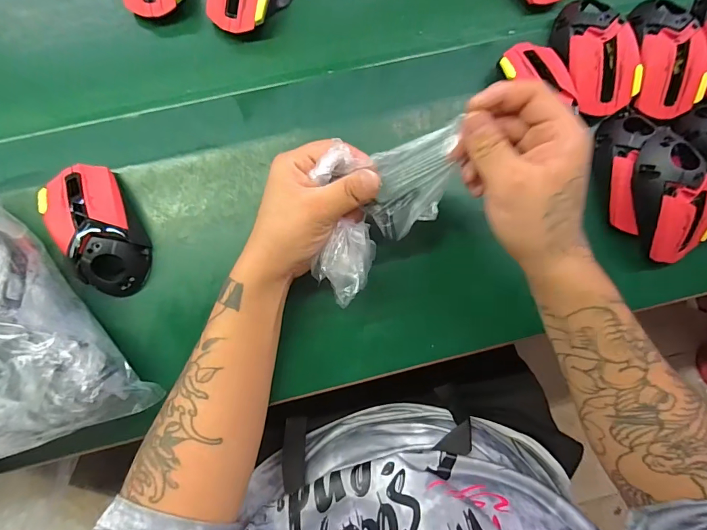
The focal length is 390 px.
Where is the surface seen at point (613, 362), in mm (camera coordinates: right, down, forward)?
(187, 70, 284)

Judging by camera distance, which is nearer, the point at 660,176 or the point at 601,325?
the point at 601,325

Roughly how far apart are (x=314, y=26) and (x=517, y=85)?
23.7 centimetres

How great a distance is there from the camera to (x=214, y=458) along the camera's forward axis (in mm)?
302

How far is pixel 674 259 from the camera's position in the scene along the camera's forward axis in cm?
37.1

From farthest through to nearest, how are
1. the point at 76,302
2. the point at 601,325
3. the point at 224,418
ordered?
the point at 76,302
the point at 224,418
the point at 601,325

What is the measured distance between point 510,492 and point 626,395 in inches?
5.05

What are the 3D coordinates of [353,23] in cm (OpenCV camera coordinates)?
(0.0, -24.4, 40.0)

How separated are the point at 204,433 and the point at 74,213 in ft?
0.70

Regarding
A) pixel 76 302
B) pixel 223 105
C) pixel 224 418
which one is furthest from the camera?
pixel 223 105

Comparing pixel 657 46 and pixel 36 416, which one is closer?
pixel 36 416

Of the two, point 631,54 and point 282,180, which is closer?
point 282,180

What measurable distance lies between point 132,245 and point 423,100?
0.31 meters

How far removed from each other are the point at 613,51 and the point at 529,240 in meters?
0.23

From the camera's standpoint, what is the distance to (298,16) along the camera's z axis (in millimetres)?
398

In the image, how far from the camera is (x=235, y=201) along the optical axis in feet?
1.25

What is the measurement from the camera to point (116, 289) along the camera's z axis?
357mm

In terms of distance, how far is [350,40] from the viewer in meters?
0.40

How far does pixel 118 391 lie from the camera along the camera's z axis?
1.100 feet

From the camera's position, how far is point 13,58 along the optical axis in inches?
15.05

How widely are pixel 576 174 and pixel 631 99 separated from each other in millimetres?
199

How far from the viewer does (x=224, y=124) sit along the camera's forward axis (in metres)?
0.38

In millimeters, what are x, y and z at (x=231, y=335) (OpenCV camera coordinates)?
(-98, 56, 315)
